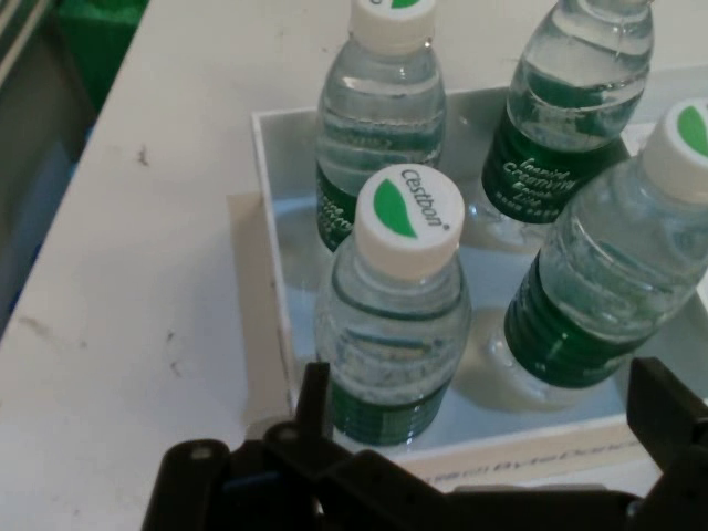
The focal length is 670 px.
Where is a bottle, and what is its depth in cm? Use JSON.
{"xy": [394, 312], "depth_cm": 21.8}
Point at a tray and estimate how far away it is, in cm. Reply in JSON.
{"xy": [480, 420], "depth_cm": 35.8}
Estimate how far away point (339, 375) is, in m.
0.255
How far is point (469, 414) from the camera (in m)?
0.360
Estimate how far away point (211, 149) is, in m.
0.459
